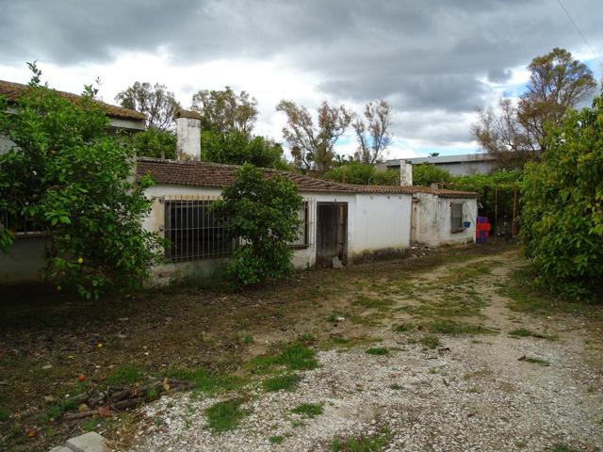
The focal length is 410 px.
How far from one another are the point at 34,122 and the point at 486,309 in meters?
7.94

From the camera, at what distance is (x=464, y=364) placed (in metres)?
5.02

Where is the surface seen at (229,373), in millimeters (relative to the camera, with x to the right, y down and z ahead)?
(-839, 1716, 4824)

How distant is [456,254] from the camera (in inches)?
608

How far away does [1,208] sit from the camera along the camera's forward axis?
203 inches

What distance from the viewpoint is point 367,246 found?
13.6m

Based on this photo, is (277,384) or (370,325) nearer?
(277,384)

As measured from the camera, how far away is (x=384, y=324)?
6.89 meters

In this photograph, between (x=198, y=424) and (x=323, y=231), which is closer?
(x=198, y=424)

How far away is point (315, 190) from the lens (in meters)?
11.7

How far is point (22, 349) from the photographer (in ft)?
17.4

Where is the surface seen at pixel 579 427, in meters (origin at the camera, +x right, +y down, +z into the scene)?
(2.41, 1.75, 3.59)

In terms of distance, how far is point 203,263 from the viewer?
30.9 feet

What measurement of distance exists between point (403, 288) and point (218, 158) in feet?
40.8

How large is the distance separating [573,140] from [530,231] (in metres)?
2.49

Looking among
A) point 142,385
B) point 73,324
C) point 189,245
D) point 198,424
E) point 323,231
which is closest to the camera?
point 198,424

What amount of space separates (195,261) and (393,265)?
262 inches

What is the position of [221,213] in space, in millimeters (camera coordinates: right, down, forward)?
(-1724, -275, 8977)

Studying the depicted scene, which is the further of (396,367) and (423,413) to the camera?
(396,367)

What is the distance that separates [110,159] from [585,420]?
6155 mm

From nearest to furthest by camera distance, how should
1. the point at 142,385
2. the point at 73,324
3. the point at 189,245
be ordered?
the point at 142,385
the point at 73,324
the point at 189,245

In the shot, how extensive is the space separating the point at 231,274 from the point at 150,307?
1.99 metres

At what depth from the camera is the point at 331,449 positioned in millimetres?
3264
